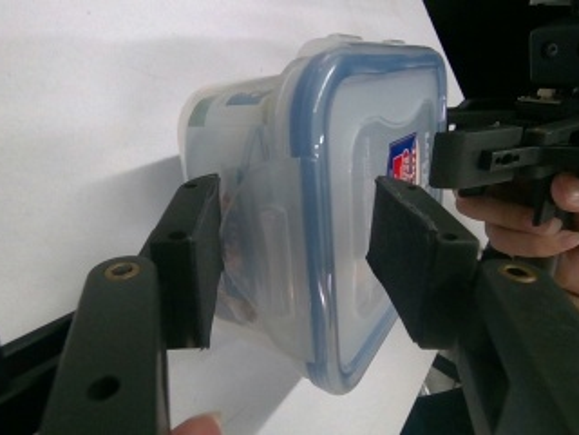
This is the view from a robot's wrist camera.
farther from camera: the spot at pixel (460, 136) or the spot at pixel (541, 62)?
The spot at pixel (541, 62).
Of the spot at pixel (125, 182) and the spot at pixel (170, 124), which lies nearer to the camera?
The spot at pixel (125, 182).
Let me know the depth of the spot at pixel (292, 107).
9.0 cm.
